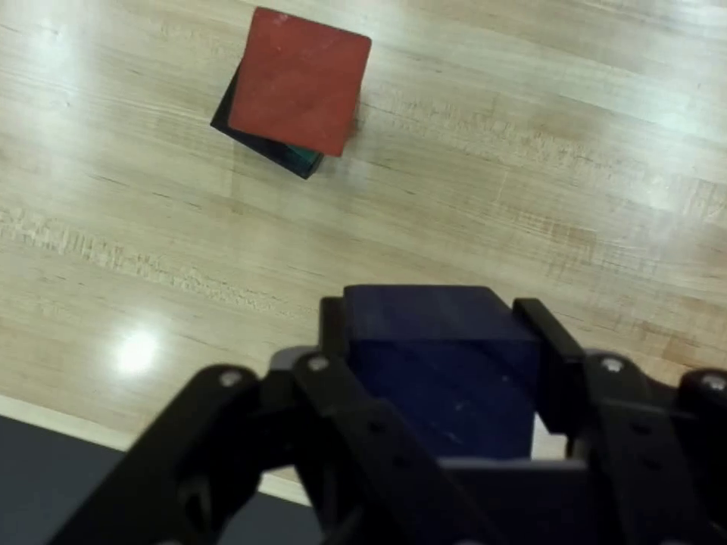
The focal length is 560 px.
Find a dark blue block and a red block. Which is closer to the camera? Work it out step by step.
Dark blue block: at (443, 354), depth ≈ 13.9 cm
Red block: at (305, 57), depth ≈ 22.8 cm
Comparison: 13.9 < 22.8
Answer: dark blue block
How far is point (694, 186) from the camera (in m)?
0.383
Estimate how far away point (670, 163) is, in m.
0.380
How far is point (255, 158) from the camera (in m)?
0.400
